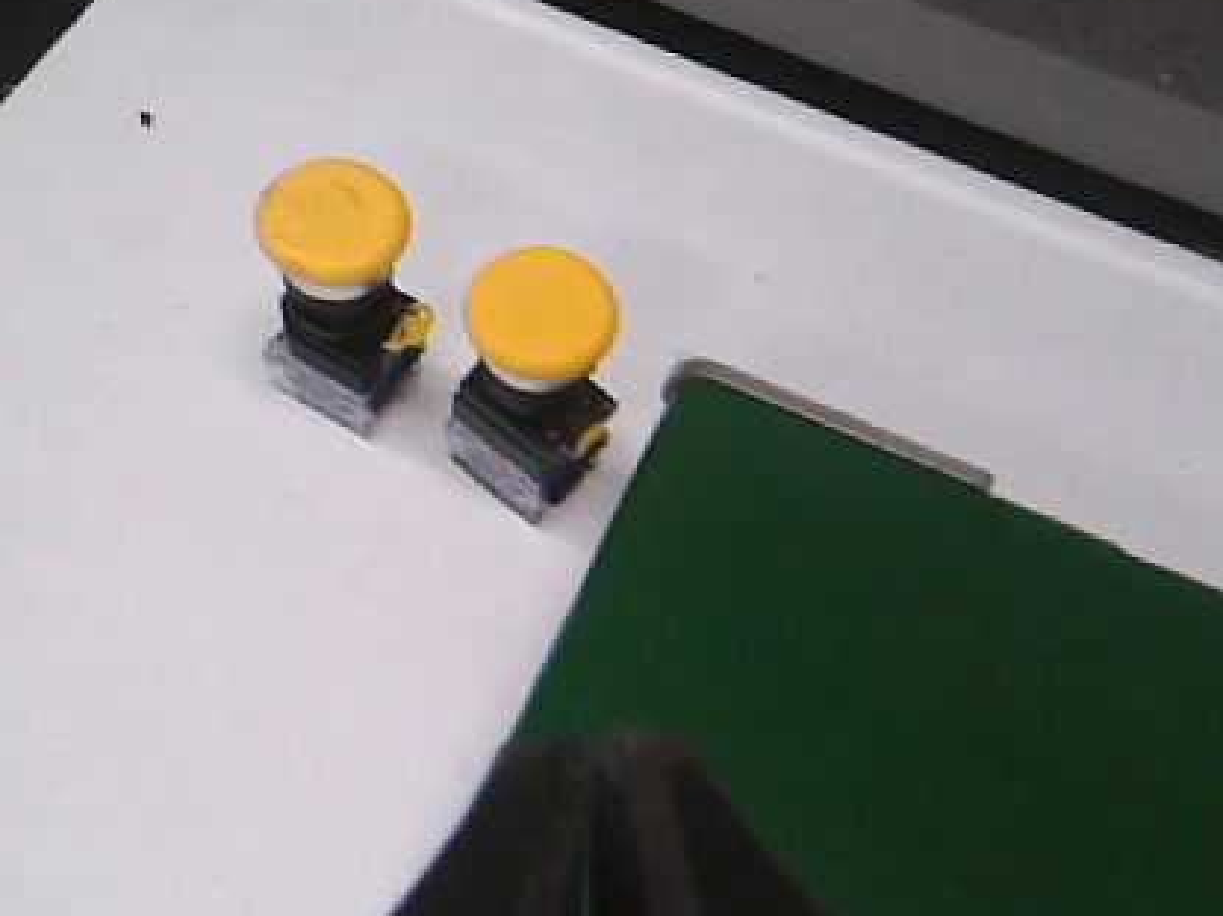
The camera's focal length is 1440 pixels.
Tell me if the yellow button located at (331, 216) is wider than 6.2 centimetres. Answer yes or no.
No.
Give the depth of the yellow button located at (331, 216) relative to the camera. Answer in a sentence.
The camera is separated from the yellow button located at (331, 216) by 35.8 centimetres.
